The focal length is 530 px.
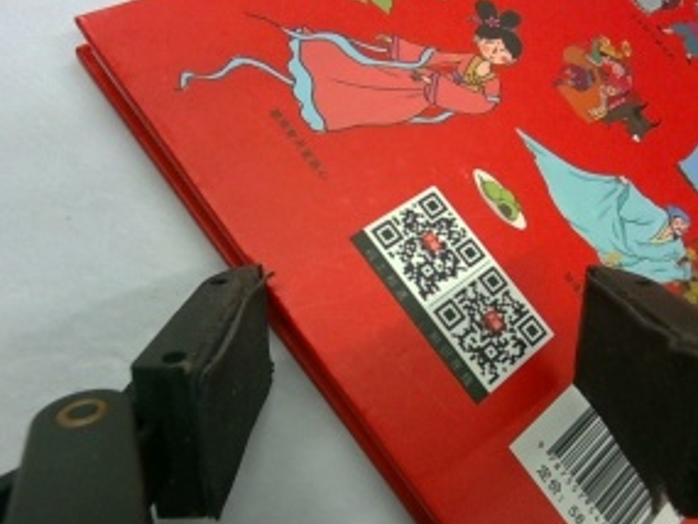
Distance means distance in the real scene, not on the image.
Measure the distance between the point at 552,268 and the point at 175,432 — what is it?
8.1cm

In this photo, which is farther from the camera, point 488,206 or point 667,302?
point 488,206

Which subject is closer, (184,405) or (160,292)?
(184,405)

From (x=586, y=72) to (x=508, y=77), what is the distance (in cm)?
2.9

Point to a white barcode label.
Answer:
[598,473]

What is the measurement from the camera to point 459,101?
12.5cm

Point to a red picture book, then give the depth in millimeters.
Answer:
[547,128], 130 millimeters

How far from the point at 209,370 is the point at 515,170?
3.34 inches

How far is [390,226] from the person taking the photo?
0.104 metres

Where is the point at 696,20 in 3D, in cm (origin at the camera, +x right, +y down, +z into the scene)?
(11.7, -8.1, 17.0)

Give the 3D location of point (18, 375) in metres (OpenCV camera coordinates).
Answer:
(-0.059, 0.020, 0.098)

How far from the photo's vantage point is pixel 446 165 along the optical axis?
0.115 meters

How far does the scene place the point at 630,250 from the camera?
121mm

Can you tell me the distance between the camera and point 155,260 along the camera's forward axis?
11.1 cm

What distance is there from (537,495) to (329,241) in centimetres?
5.9

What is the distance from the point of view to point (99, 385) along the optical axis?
0.328ft

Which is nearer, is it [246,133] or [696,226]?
[246,133]

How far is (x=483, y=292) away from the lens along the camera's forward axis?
0.340 ft

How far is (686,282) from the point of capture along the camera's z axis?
122 millimetres
